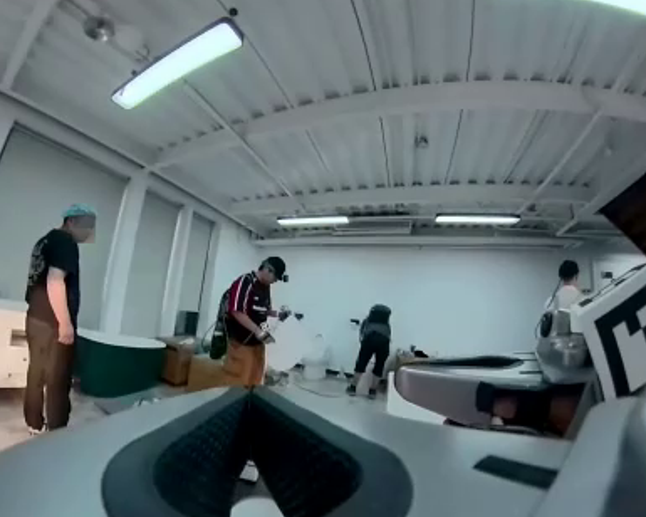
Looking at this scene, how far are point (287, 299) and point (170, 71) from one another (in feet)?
13.975

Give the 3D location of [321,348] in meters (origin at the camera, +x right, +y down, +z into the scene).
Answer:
(0.013, 1.548, 4.337)

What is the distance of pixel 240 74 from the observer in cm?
166.4

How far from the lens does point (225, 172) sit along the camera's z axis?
10.376ft

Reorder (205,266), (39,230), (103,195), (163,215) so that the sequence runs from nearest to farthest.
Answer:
1. (39,230)
2. (103,195)
3. (163,215)
4. (205,266)

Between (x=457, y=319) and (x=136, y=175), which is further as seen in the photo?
(x=457, y=319)

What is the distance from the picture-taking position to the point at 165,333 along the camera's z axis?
9.942 ft

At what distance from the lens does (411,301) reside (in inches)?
175.90

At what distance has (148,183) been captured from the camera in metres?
2.704

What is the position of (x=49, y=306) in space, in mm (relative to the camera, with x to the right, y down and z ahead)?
(-1414, 265, 828)

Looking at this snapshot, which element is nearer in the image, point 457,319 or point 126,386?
point 126,386

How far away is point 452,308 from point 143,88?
496.2 centimetres

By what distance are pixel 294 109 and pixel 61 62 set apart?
6.914 ft

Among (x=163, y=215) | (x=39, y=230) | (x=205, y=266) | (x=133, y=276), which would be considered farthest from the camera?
(x=205, y=266)

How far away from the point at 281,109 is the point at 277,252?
132.88 inches

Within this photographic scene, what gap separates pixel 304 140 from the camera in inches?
100.65

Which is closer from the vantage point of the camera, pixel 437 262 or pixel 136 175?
pixel 136 175

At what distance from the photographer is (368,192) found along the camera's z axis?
355.8 centimetres

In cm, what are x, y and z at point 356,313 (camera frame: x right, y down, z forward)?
(61.6, 96.8, 463.2)

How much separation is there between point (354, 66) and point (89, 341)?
311.9 centimetres

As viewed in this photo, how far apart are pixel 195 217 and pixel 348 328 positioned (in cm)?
329.8

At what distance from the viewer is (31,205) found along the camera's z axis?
54.15 inches

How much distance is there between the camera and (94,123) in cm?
175.2
